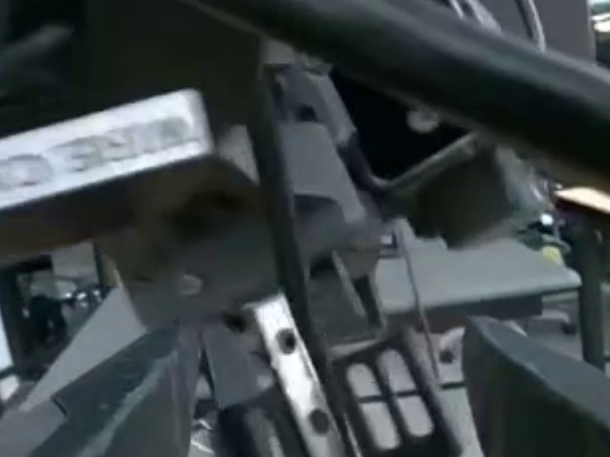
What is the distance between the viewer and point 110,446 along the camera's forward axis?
6.5cm

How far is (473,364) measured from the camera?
10.2 centimetres

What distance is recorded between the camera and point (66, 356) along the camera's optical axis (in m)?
1.07

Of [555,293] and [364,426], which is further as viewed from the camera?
[555,293]

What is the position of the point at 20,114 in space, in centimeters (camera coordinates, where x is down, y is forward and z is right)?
(-2.0, 10.9, -5.0)

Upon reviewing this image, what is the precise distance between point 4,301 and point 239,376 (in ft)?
10.83

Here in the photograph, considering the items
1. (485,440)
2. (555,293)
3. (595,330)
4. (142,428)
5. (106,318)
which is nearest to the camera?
(142,428)

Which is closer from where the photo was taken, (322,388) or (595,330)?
(322,388)

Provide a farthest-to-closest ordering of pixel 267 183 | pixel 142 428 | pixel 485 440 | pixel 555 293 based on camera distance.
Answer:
pixel 555 293
pixel 267 183
pixel 485 440
pixel 142 428

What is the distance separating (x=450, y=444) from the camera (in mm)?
148

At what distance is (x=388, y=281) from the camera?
95.2cm

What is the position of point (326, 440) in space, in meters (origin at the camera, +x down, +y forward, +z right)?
(0.049, 0.149, 0.005)

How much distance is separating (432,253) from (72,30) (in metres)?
1.01

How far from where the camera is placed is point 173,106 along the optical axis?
114mm

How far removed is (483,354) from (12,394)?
3377mm

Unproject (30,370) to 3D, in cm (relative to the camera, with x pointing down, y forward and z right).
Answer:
(71.2, 314.3, -137.7)

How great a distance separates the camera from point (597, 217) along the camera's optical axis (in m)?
2.15

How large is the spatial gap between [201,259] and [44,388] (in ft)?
2.99

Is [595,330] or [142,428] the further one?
[595,330]

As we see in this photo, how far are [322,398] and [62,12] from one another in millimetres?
101

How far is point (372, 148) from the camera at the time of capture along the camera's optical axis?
0.594 feet

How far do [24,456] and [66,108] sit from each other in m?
0.07

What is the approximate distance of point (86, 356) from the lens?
105.6 centimetres
